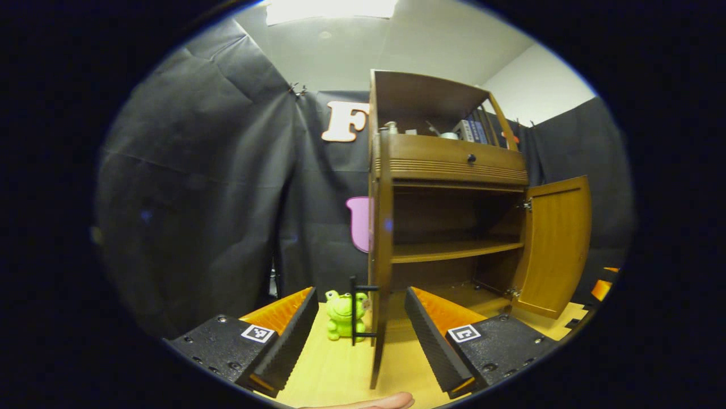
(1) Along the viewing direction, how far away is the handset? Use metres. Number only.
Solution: Not found
